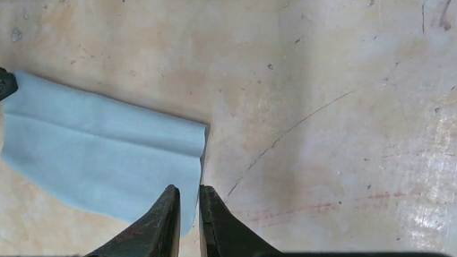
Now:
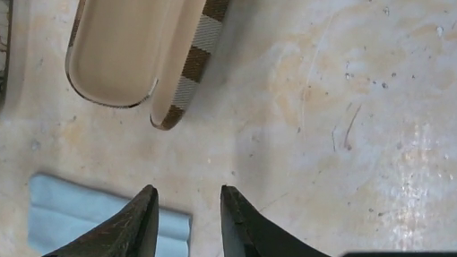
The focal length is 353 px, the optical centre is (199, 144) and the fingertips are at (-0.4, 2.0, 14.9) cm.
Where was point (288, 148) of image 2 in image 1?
[354, 29]
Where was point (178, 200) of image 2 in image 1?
[192, 103]
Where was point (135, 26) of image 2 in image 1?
out of view
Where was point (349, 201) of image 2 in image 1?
[439, 107]
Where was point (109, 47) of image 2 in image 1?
out of view
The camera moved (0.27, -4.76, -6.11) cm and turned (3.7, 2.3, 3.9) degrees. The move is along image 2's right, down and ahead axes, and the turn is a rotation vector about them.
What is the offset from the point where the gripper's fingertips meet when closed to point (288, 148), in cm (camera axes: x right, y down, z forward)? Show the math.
In image 1: (354, 29)
Lens distortion: small
Without the rotation = (354, 29) rotated by (-3.7, -2.3, -3.9) degrees = (328, 46)
Shift in y = 46 - 148 = -102 px
Pixels from centre = 46 - 144 = -98 px
Depth = (focal length * move down - pixels from centre * move ahead) / shift = (353 * (-4.76) - (-98) * (-6.11)) / (-102) = (-1680.28 - 598.78) / (-102) = -2279.06 / (-102) = 22.3 cm
Right of the camera = (x - centre x) * depth / focal length = (288 - 199) * 22.3 / 353 = 5.6 cm
Down from the camera = (y - centre y) * depth / focal length = (148 - 144) * 22.3 / 353 = 0.3 cm
Offset = (right, down, depth) - fingertips = (5.6, 0.3, 22.3) - (-0.4, 2.0, 14.9) = (6.0, -1.7, 7.4) cm
If I closed now, would that point be between the fingertips? no
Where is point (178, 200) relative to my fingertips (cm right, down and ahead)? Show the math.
In image 1: (192, 103)
Lens distortion: small
Without the rotation = (192, 103) rotated by (-3.7, -2.3, -3.9) degrees = (176, 127)
Shift in y = 127 - 200 = -73 px
Pixels from centre = 127 - 144 = -17 px
Depth = (focal length * move down - pixels from centre * move ahead) / shift = (353 * (-4.76) - (-17) * (-6.11)) / (-73) = (-1680.28 - 103.87) / (-73) = -1784.15 / (-73) = 24.4 cm
Right of the camera = (x - centre x) * depth / focal length = (178 - 199) * 24.4 / 353 = -1.5 cm
Down from the camera = (y - centre y) * depth / focal length = (200 - 144) * 24.4 / 353 = 3.9 cm
Offset = (right, down, depth) - fingertips = (-1.5, 3.9, 24.4) - (-0.4, 2.0, 14.9) = (-1.1, 1.9, 9.5) cm
If I closed now, would that point be between the fingertips? no
